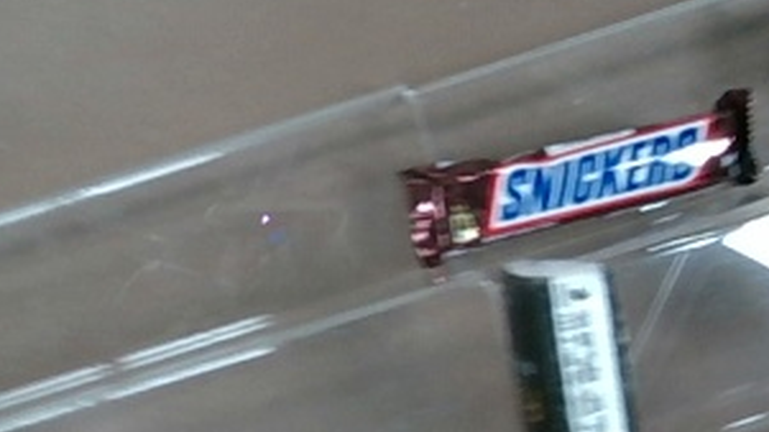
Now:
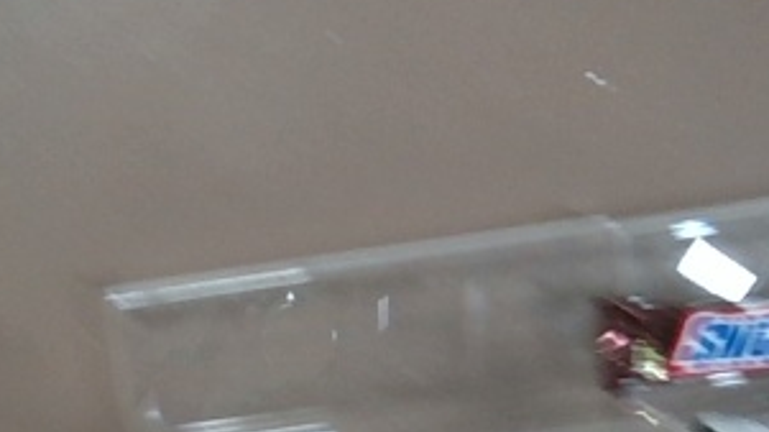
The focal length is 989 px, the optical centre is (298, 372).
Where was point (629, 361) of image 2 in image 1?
[449, 232]
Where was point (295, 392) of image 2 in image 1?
[107, 323]
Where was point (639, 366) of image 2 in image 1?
[460, 236]
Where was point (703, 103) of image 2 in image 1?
out of view
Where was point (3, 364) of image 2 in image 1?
out of view
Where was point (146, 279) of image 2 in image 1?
out of view
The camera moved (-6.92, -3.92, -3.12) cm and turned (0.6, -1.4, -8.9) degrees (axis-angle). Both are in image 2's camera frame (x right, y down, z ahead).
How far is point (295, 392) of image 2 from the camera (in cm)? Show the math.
Match in image 1: (107, 323)
Lens distortion: small
Corrected for the turn = (107, 323) rotated by (-0.6, 1.4, 8.9) degrees = (141, 307)
Shift in x = 141 - 295 = -154 px
Pixels from centre = 141 - 298 = -157 px
Depth = (focal length * move right - pixels from centre * move ahead) / shift = (989 * (-6.92) - (-157) * (-3.12)) / (-154) = (-6843.88 - 489.84) / (-154) = -7333.72 / (-154) = 47.6 cm
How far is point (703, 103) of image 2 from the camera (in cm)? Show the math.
Match in image 1: out of view, so can't triangulate
Depth ~ 45.6 cm
